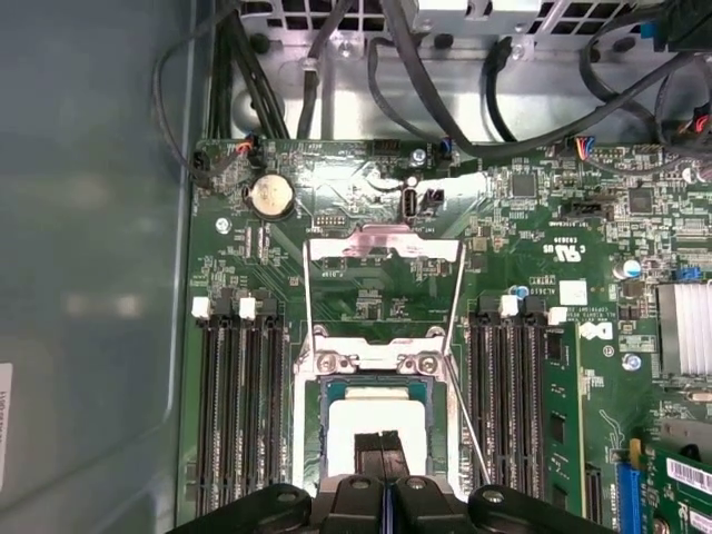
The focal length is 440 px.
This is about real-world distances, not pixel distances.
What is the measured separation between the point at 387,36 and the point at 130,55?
0.431 ft

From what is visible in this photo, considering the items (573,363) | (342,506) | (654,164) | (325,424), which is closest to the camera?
(342,506)

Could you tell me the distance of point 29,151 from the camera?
112 mm

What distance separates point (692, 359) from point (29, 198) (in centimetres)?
25.7

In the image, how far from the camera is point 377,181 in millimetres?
217

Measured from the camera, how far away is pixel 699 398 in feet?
0.672

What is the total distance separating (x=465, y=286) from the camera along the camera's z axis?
210 millimetres

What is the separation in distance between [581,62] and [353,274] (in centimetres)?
15.1

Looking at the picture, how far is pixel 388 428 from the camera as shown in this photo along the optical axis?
191mm

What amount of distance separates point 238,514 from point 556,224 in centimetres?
18.9

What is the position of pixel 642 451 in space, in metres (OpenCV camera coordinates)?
(0.126, 0.078, 0.190)

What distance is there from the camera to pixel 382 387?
199 millimetres

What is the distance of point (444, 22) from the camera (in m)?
0.145

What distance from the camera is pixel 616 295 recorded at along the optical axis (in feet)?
0.692

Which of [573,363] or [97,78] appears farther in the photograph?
[573,363]

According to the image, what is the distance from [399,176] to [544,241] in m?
0.077

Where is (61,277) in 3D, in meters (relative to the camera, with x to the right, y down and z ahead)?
(-0.083, 0.002, 0.124)

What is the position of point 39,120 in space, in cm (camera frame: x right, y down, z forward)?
(-8.3, -4.0, 11.6)

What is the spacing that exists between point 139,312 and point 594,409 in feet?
0.671

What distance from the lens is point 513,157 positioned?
0.717 ft

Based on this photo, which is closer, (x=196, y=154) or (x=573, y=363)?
(x=573, y=363)

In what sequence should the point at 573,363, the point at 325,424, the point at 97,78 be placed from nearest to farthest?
the point at 97,78
the point at 573,363
the point at 325,424

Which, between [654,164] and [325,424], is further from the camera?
[654,164]
